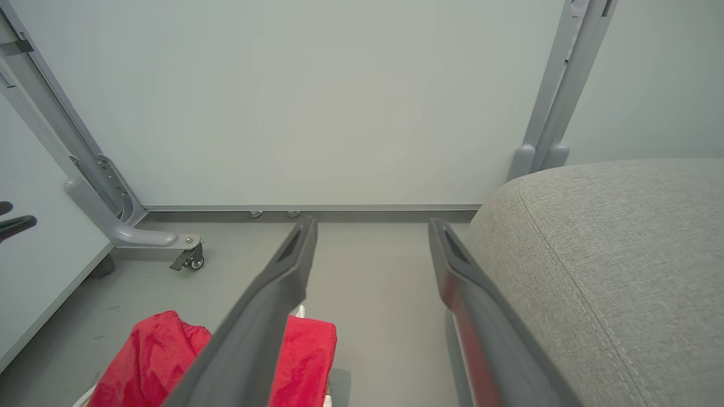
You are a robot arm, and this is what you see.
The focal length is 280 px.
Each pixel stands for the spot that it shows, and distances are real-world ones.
| straight-line distance the spot at 346,141 to the spot at 252,299 | 54.4 cm |
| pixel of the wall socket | wall socket not found |
| Distance (the clothing at 147,361, the spot at 108,172) | 56.4 cm |
